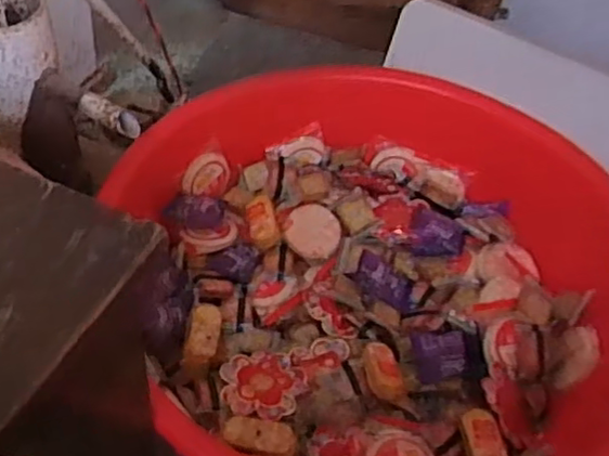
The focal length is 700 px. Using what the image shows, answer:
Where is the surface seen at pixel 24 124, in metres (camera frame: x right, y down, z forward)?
(-0.358, -0.133, 0.868)

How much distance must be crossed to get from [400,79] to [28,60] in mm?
465

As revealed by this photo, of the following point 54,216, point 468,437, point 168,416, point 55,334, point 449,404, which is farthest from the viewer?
point 449,404

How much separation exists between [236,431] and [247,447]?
0.084 ft

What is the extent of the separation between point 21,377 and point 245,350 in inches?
18.42

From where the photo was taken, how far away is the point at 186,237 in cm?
90.3

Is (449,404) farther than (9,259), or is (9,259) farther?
(449,404)

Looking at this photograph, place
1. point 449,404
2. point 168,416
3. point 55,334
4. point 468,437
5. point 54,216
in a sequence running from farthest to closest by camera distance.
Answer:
point 449,404 > point 468,437 > point 168,416 > point 54,216 > point 55,334

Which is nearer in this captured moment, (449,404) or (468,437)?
(468,437)

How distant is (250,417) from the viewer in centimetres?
75.2

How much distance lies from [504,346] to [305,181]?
32.8 centimetres

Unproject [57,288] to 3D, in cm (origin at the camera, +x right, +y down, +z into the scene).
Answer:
(-15.8, 3.9, 43.0)

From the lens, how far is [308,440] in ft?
2.494

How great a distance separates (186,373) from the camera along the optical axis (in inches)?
31.17

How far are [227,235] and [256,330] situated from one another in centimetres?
13.6

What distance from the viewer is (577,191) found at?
33.52 inches

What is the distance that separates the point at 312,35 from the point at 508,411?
58.98 inches

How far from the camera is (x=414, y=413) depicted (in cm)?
79.8

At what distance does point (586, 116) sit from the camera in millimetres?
883

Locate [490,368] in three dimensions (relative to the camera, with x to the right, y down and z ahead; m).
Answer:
(0.207, 0.164, 0.840)

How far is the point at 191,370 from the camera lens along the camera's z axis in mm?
793

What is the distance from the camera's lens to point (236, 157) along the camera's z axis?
1.001 metres

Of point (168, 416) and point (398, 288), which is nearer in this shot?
point (168, 416)
